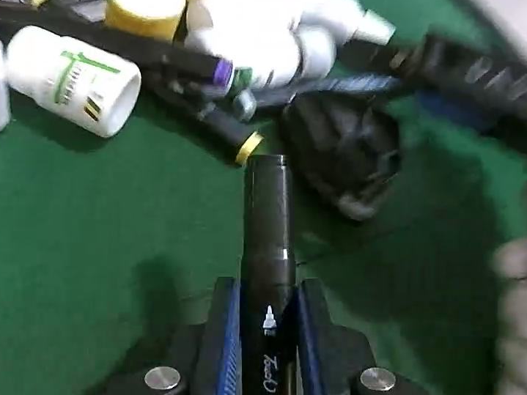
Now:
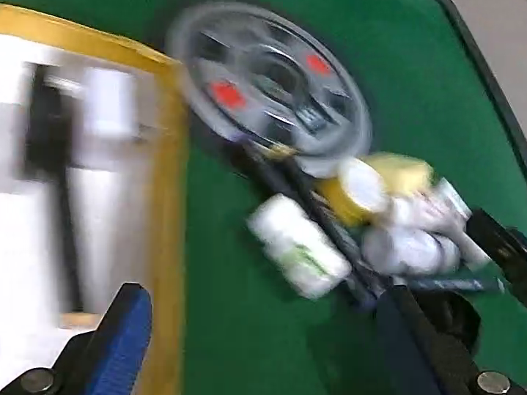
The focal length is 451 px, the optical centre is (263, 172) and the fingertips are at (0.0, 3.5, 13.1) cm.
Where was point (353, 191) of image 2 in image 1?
[128, 0]
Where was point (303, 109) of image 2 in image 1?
out of view
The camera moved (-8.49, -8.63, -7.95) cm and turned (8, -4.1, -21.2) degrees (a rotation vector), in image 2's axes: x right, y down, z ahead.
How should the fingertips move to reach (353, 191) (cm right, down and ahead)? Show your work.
Match in image 1: (128, 0)
Lens distortion: too large to triangulate
Depth by eye ≈ 30.0 cm
Right of the camera = (x − centre x) × depth ÷ focal length = (353 − 263) × 30.0 ÷ 451 = 6.0 cm
Down from the camera = (y − centre y) × depth ÷ focal length = (191 − 172) × 30.0 ÷ 451 = 1.3 cm
From the fingertips = (right, down, depth) − fingertips = (6.0, 1.3, 30.0) − (0.0, 3.5, 13.1) = (6.0, -2.2, 16.9) cm
Would the fingertips close on that exact spot? no
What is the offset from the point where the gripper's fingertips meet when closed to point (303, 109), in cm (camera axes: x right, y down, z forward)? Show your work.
Match in image 1: out of view, so can't triangulate
Depth by eye ≈ 37.4 cm
Right of the camera = (x − centre x) × depth ÷ focal length = (303 − 263) × 37.4 ÷ 451 = 3.3 cm
Down from the camera = (y − centre y) × depth ÷ focal length = (109 − 172) × 37.4 ÷ 451 = -5.2 cm
From the fingertips = (right, down, depth) − fingertips = (3.3, -5.2, 37.4) − (0.0, 3.5, 13.1) = (3.3, -8.7, 24.3) cm
Would the fingertips close on that exact spot? no
